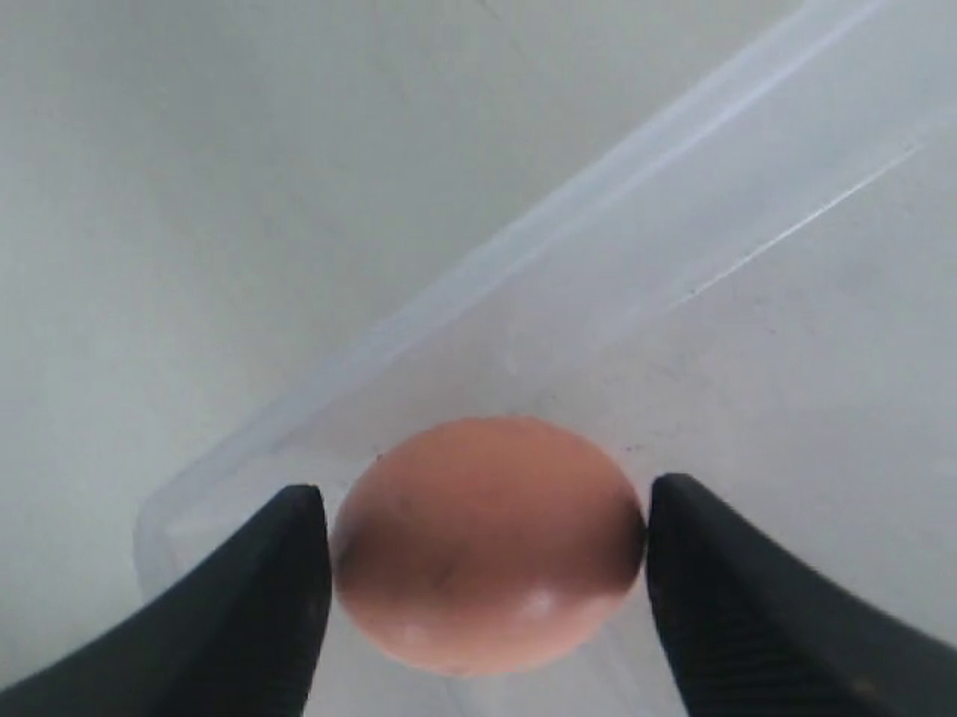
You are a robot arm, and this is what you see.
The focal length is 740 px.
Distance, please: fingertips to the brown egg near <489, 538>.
11 mm
